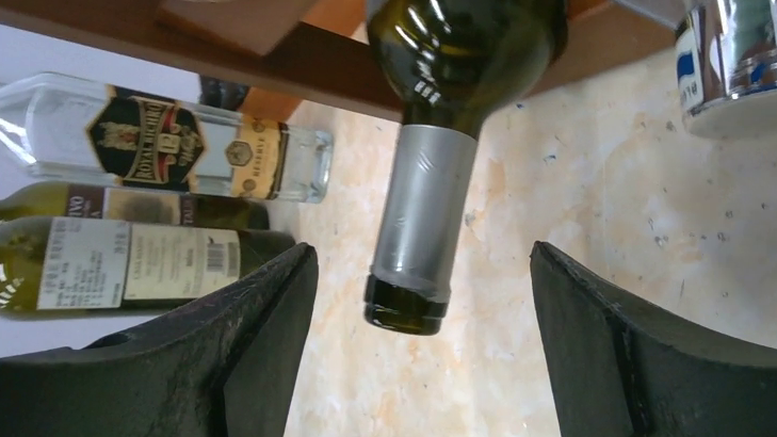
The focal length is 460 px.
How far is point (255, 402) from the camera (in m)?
0.09
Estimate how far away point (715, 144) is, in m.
0.15
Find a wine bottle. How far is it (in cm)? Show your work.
Location: (80, 264)
Edge pixels: (139, 224), (139, 308)
Size in the image = 308 - 224 = 84 px
Actual size ≈ 6.2 cm
Depth = focal length · actual size / size in the image = 460 · 6.2 / 84 = 34.0 cm
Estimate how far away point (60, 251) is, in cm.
30.8
